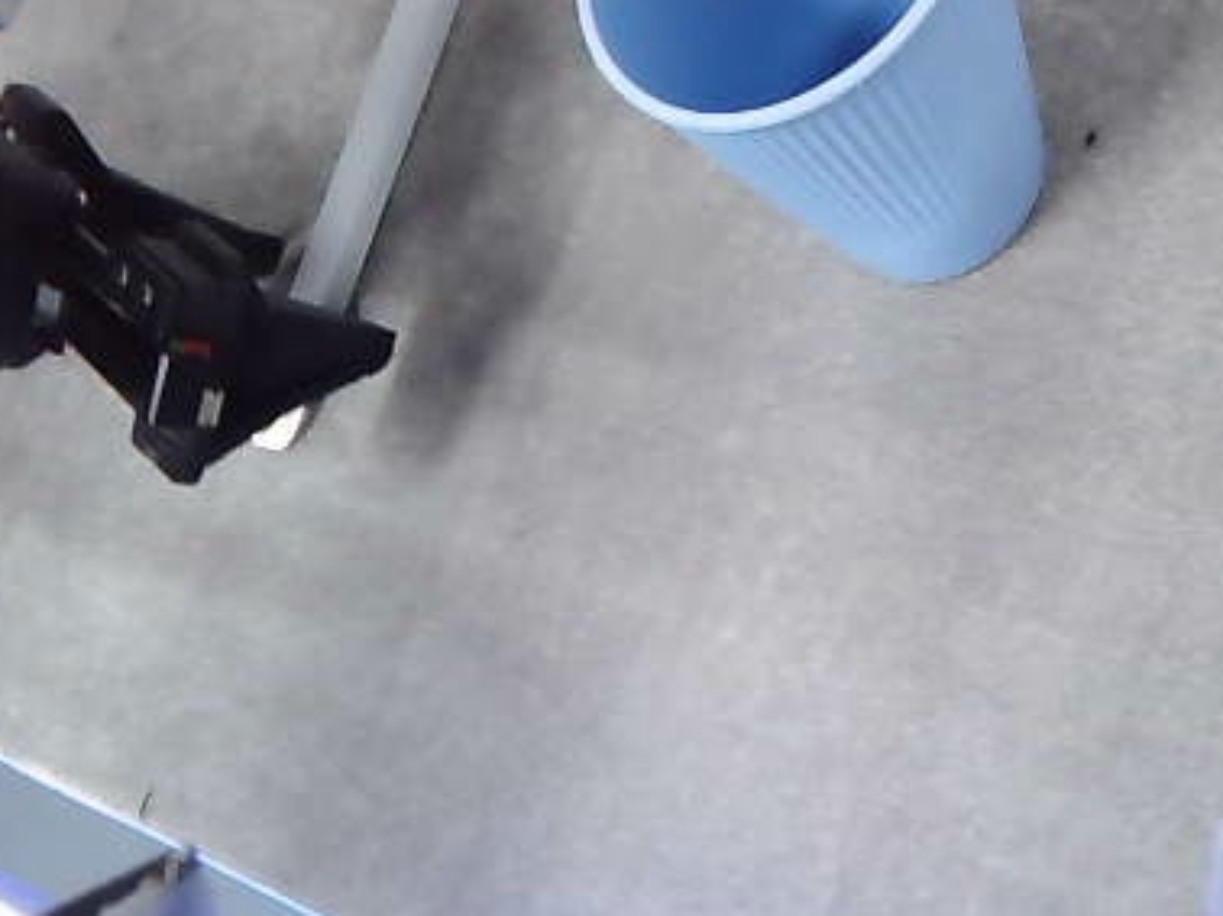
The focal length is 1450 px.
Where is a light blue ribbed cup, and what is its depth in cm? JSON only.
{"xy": [800, 4], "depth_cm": 34.9}
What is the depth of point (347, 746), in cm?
41.9
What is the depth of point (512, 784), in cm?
39.3
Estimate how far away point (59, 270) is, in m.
0.37
